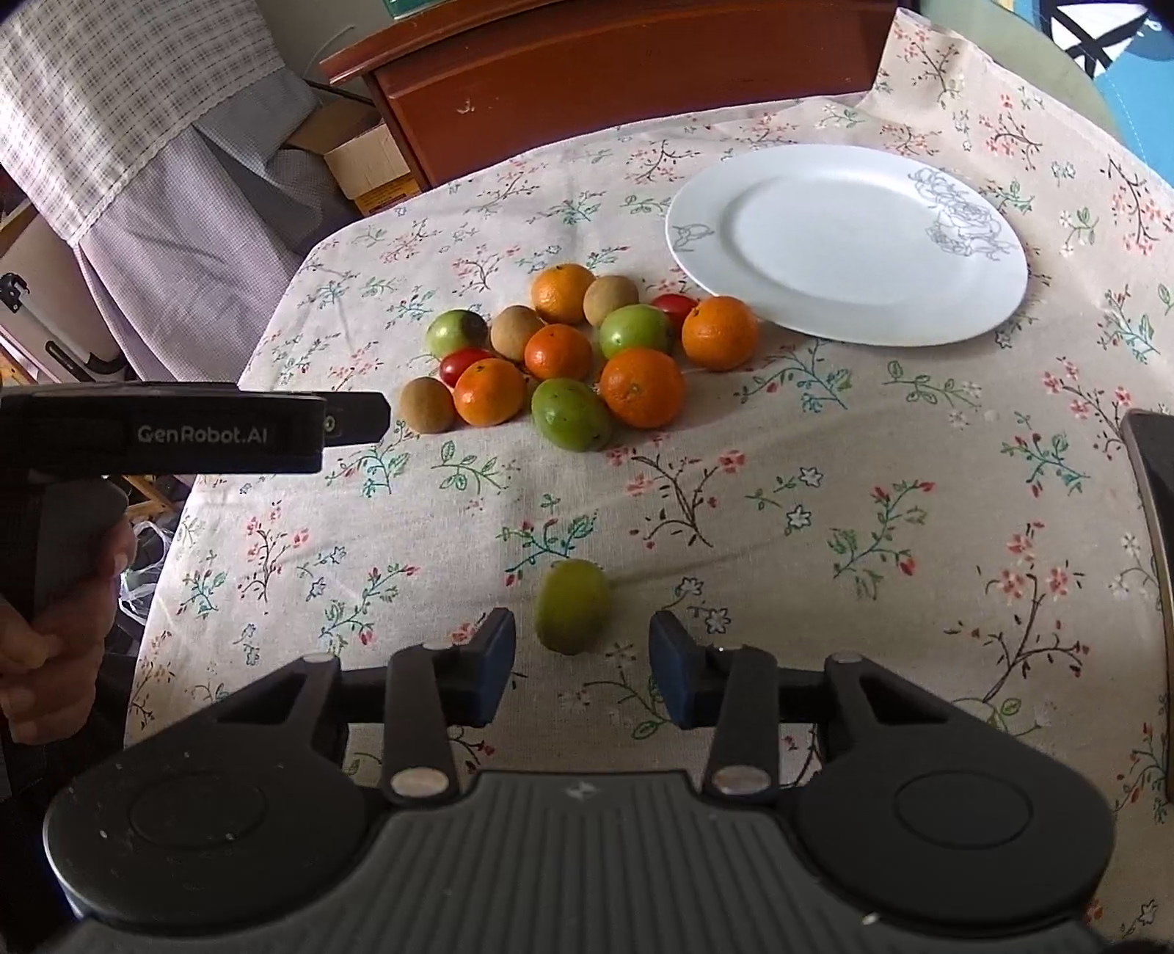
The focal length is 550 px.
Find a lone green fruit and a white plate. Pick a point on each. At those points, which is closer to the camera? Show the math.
Lone green fruit: at (573, 606), depth ≈ 17.2 cm
White plate: at (844, 243), depth ≈ 24.8 cm
Comparison: 17.2 < 24.8
Closer: lone green fruit
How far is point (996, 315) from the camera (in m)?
0.187
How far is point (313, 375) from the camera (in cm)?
32.7
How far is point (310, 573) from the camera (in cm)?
23.4
